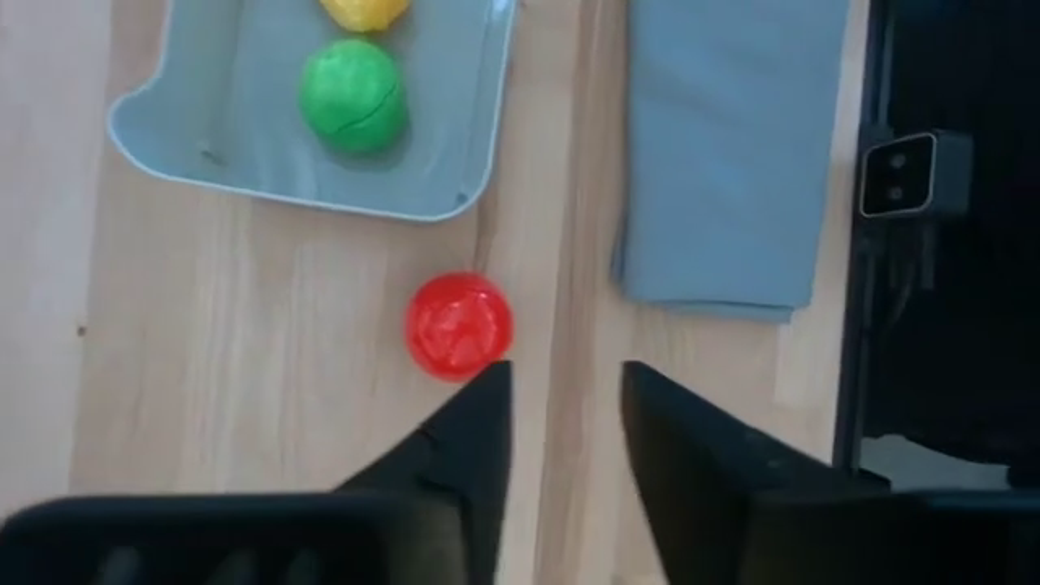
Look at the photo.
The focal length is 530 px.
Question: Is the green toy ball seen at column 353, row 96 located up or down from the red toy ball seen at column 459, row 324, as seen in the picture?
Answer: up

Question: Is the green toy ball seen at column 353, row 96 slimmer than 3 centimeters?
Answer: No

